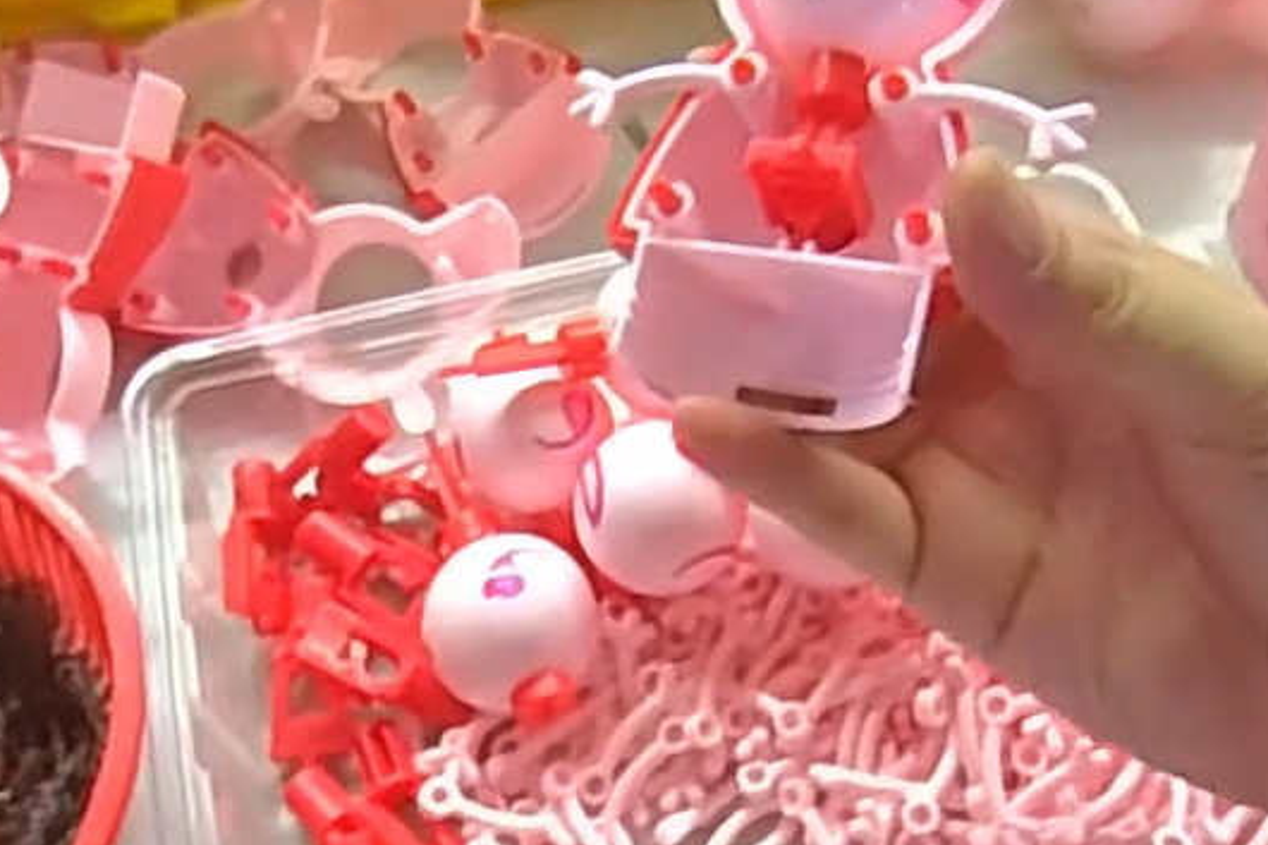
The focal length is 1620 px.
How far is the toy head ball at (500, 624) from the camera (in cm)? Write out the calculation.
Endpoints: (509, 532), (509, 715)
Physical size ≈ 3.6 cm
Apparent size = 715 − 532 = 183 px
Depth = focal length × physical size / apparent size = 1620 × 3.6 / 183 = 31.9 cm
